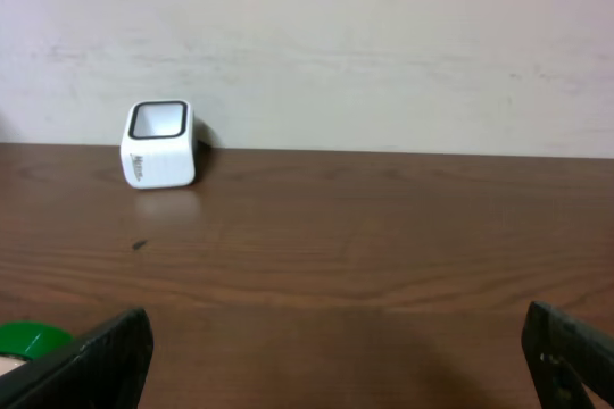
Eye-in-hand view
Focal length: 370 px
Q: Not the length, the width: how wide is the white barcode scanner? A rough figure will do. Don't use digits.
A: nine centimetres
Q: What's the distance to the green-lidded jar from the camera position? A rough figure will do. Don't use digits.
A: twenty-one centimetres
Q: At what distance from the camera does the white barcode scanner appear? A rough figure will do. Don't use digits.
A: forty-seven centimetres
